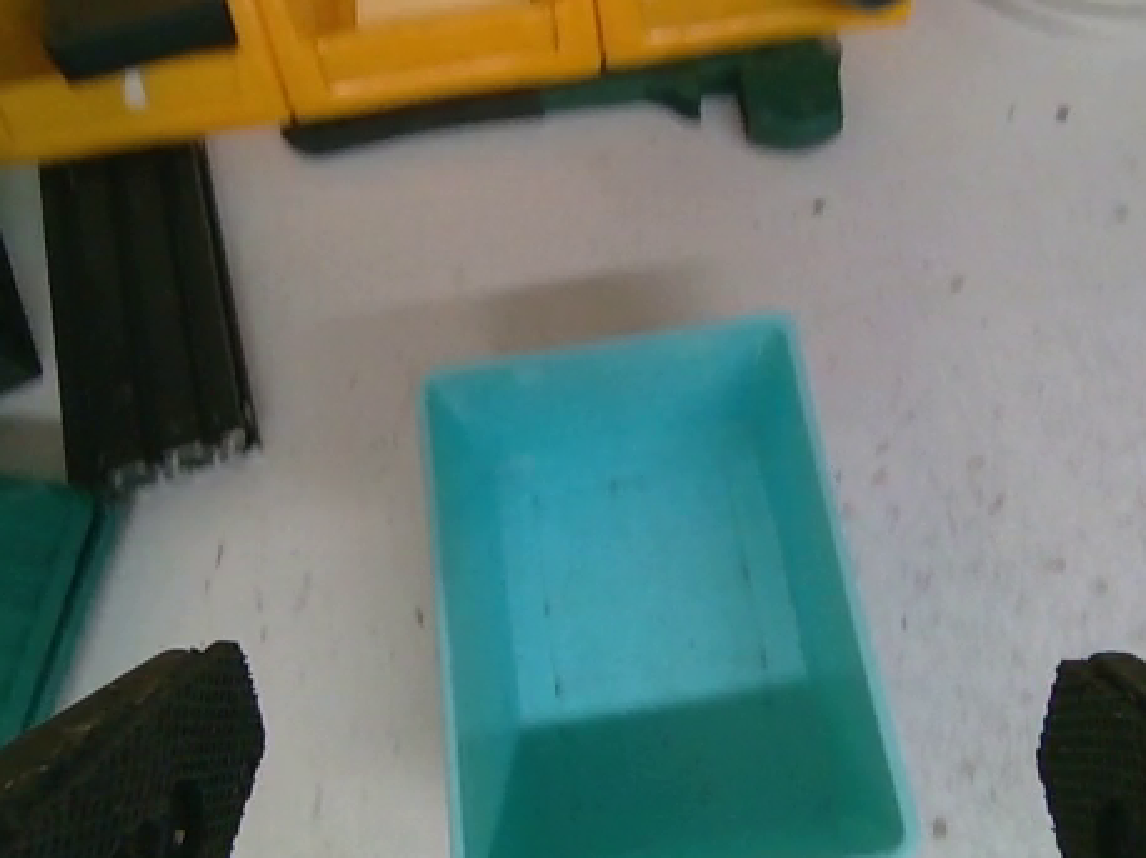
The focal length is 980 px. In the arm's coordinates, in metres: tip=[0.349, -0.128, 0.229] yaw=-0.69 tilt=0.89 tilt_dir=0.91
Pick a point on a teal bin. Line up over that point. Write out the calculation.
Teal bin: pixel (666, 716)
Going straight down, the gripper lands at: (696, 789)
Error right in the picture: about -0.009 m
Error up in the picture: about 0.021 m
Picture right, in the arm's axes = (cos(yaw), sin(yaw)) = (cos(-0.69), sin(-0.69)) = (0.771, -0.637)
Picture up, in the arm's axes = (-sin(yaw), cos(yaw)) = (0.637, 0.771)
Move = error right * picture right + error up * picture up = -0.009 * (0.771, -0.637) + 0.021 * (0.637, 0.771) = (0.006, 0.022) m
New position = tip + move = (0.349, -0.128) + (0.006, 0.022) = (0.355, -0.106) m
Length of the move = sqrt(0.006^2 + 0.022^2) = 0.023 m
Lined up before the move (within 0.02 m)? 0.023 >= 0.02, so no
